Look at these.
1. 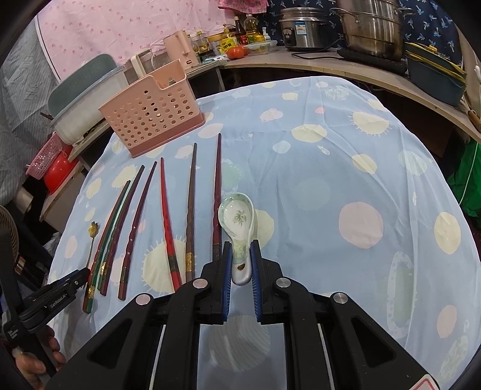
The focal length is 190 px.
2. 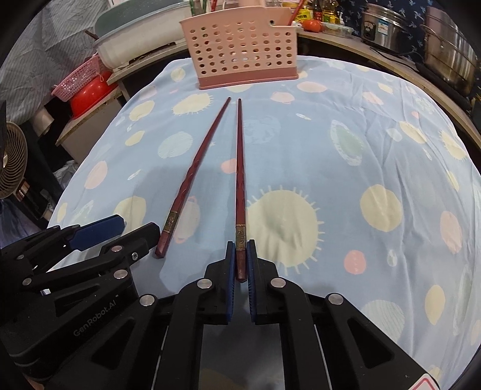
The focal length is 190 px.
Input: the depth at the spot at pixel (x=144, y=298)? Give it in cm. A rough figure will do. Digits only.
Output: 6
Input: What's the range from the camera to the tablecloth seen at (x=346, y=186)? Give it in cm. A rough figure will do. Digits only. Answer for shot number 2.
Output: 15
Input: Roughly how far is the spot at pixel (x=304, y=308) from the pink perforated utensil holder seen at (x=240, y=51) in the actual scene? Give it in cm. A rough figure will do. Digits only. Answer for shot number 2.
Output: 33
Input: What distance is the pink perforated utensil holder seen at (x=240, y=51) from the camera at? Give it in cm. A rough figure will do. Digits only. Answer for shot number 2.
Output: 23
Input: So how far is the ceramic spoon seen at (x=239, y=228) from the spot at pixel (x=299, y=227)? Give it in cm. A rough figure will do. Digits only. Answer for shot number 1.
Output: 5
